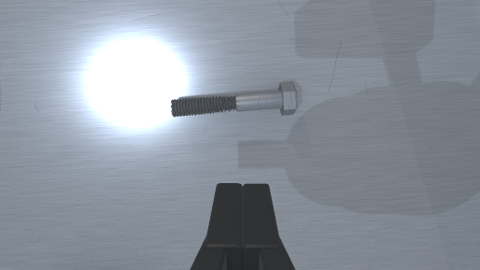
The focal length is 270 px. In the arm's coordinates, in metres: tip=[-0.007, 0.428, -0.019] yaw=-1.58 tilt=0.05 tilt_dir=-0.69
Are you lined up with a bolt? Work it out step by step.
Bolt: pixel (240, 102)
Spot straight below the gripper: (239, 158)
Error right in the picture ≈ 0.000 m
Error up in the picture ≈ 0.035 m
Picture right, in the arm's axes = (cos(yaw), sin(yaw)) = (cos(-1.58), sin(-1.58)) = (-0.009, -1.000)
Picture up, in the arm's axes = (-sin(yaw), cos(yaw)) = (1.000, -0.009)
Move = error right * picture right + error up * picture up = 0.000 * (-0.009, -1.000) + 0.035 * (1.000, -0.009) = (0.035, 0.000) m
Goal = tip + move = (-0.007, 0.428) + (0.035, 0.000) = (0.028, 0.428) m
Length of the move = sqrt(0.035^2 + 0.000^2) = 0.035 m
Lined up (within 0.02 m)? 0.035 >= 0.02, so no
